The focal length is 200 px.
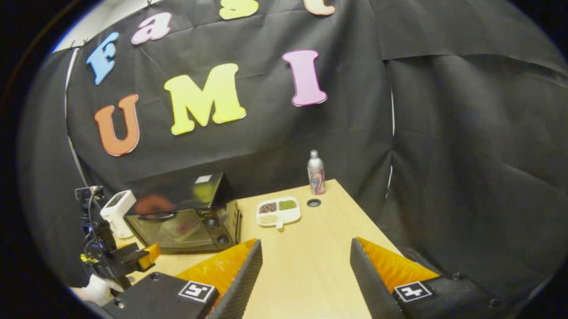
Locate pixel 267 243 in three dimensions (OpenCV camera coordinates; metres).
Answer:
(-0.055, 0.287, 0.537)

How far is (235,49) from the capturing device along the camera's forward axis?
767 millimetres

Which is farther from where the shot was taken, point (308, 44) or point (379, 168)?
point (379, 168)

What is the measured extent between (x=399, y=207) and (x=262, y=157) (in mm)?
874

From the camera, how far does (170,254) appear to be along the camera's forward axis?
0.514 meters

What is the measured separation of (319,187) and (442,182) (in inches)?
22.87

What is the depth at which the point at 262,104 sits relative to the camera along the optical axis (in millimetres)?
859

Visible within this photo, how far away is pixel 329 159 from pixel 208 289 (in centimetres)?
95.8

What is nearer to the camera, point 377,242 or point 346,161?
point 377,242

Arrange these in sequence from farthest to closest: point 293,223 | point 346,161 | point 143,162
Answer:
1. point 346,161
2. point 143,162
3. point 293,223

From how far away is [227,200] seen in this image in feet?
1.957

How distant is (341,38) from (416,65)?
42.0 cm

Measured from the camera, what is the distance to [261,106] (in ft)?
2.821

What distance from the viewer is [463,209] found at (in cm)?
52.8

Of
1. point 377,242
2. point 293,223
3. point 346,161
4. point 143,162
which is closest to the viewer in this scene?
point 377,242

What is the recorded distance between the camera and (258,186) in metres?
0.957

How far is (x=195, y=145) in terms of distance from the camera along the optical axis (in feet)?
2.782

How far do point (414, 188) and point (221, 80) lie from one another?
115.0 centimetres

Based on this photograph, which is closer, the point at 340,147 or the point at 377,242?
the point at 377,242

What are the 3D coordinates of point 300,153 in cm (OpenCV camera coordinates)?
(8.3, -3.5, 94.6)

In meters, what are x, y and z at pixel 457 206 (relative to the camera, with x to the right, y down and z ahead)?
(0.744, 0.227, 0.560)

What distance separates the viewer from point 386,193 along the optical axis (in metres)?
1.120

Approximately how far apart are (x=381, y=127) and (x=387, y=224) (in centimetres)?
75.3
